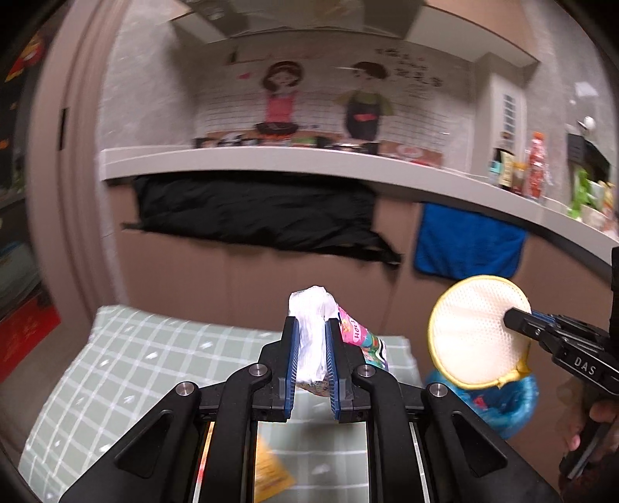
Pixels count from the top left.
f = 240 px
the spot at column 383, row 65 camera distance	77 cm
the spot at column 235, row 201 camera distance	52 cm
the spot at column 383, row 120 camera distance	89 cm
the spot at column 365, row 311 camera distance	61 cm
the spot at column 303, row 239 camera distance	54 cm
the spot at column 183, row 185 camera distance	53 cm
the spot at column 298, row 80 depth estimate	86 cm
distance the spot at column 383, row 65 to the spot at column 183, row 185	99 cm
